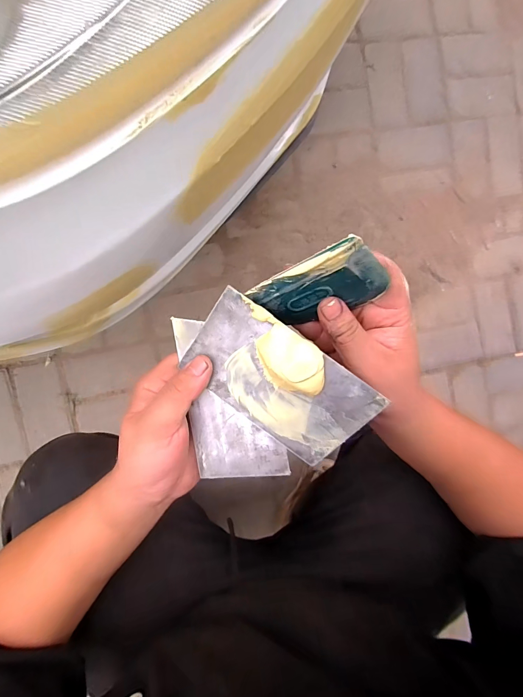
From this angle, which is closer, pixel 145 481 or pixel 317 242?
pixel 145 481

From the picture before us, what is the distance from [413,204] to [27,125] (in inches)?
35.54

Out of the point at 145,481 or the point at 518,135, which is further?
the point at 518,135

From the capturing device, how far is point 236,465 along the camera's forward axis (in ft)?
0.854

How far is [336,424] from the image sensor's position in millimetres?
241

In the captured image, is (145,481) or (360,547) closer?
(145,481)

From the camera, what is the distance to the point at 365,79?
82.5 cm

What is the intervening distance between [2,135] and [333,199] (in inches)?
31.52

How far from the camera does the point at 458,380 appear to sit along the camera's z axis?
86.9cm

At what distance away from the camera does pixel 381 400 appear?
234mm

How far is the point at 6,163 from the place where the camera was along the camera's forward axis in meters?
0.134

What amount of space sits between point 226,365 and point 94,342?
0.585 meters

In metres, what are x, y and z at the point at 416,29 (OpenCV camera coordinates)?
(0.368, -0.759, 0.848)

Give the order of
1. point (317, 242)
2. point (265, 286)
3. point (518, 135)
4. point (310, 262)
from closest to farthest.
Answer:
point (310, 262), point (265, 286), point (317, 242), point (518, 135)

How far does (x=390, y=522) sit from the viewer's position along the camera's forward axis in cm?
40.4

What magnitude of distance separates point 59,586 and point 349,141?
96.8 cm

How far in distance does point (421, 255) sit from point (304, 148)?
390 millimetres

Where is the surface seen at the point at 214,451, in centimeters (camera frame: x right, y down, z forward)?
(-3.8, 8.4, 26.1)

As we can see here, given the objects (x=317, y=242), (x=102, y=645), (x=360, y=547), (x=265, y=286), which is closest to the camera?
(x=265, y=286)

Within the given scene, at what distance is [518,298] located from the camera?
0.908 meters

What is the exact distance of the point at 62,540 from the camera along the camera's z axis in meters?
0.258

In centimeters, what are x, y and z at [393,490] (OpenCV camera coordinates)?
(16.6, 18.1, 41.1)

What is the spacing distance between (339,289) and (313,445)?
0.378 ft
